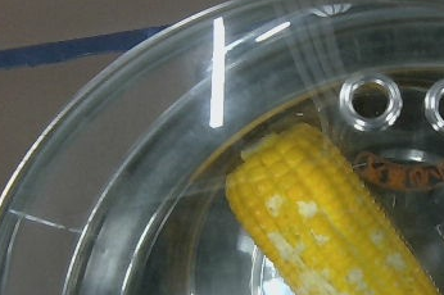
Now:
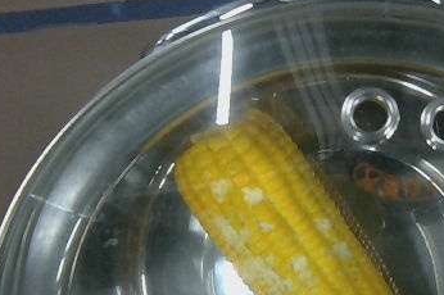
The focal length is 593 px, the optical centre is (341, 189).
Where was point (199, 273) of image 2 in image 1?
[247, 289]
